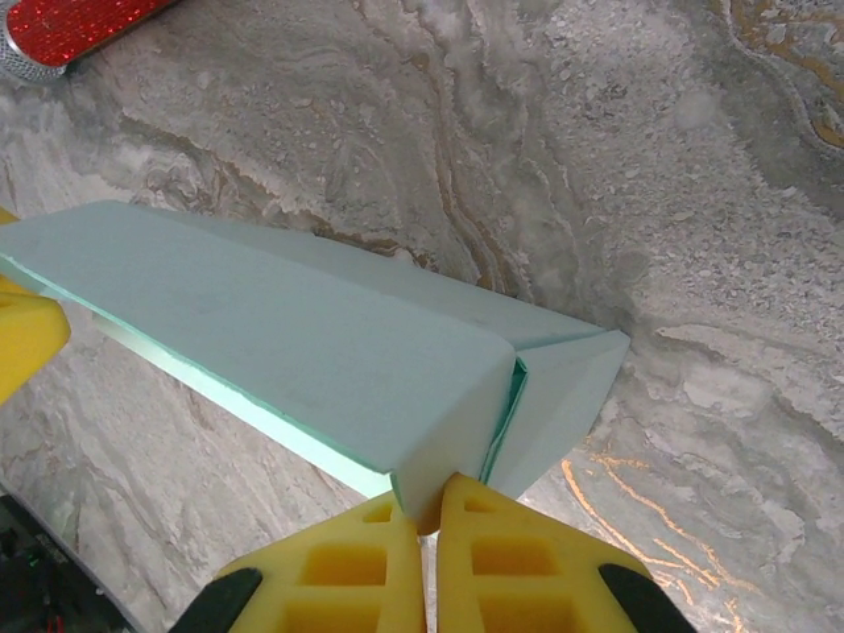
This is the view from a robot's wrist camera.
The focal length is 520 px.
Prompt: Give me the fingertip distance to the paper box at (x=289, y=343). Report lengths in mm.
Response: 42

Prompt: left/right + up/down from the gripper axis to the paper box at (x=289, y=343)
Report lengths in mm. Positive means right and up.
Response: (-28, 24)

